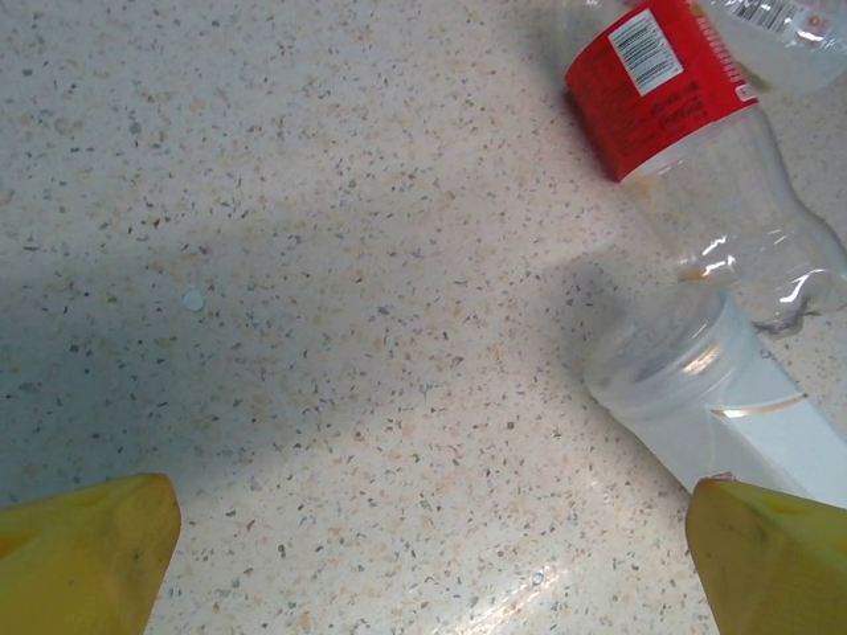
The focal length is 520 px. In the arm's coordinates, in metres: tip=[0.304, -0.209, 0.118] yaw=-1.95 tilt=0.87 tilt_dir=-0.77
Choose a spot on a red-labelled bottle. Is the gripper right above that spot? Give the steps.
Red-labelled bottle: pixel (662, 86)
Spot straight below the gripper: (313, 495)
Error right in the picture ≈ 0.134 m
Error up in the picture ≈ 0.177 m
Picture right, in the arm's axes = (cos(yaw), sin(yaw)) = (cos(-1.95), sin(-1.95)) = (-0.370, -0.929)
Picture up, in the arm's axes = (-sin(yaw), cos(yaw)) = (0.929, -0.370)
Move = error right × picture right + error up × picture up = 0.134 × (-0.370, -0.929) + 0.177 × (0.929, -0.370) = (0.115, -0.190) m
Goal = tip + move = (0.304, -0.209) + (0.115, -0.190) = (0.419, -0.399) m
Length of the move = √(0.115² + (-0.190)²) = 0.222 m
Lined up (within 0.02 m)? 0.222 ≥ 0.02, so no
